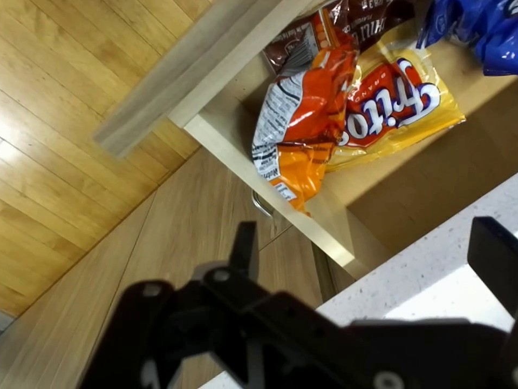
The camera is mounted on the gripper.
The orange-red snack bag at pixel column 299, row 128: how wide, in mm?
~51 mm
